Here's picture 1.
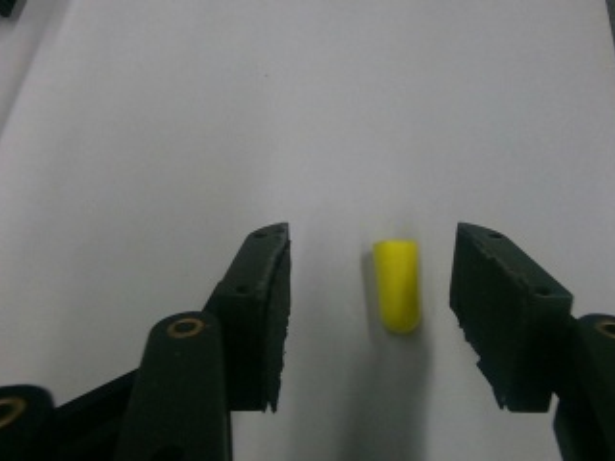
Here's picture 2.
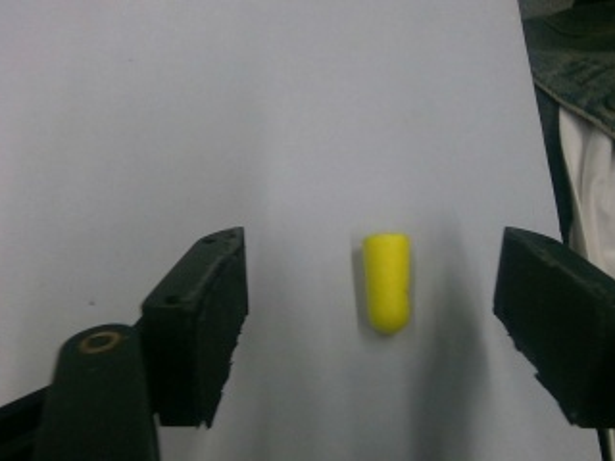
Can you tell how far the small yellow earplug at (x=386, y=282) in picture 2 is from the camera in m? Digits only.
0.104
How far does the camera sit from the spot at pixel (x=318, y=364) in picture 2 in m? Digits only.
0.110
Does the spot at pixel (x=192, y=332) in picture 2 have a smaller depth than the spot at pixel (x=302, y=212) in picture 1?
yes
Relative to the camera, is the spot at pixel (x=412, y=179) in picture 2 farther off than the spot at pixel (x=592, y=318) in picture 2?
yes
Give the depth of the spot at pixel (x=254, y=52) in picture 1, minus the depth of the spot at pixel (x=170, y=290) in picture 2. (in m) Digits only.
0.081
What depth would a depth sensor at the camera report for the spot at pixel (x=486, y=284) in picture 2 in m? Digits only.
0.115
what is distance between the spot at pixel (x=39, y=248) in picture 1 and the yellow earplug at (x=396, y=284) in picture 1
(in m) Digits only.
0.103
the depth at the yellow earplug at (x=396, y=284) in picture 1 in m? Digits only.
0.113
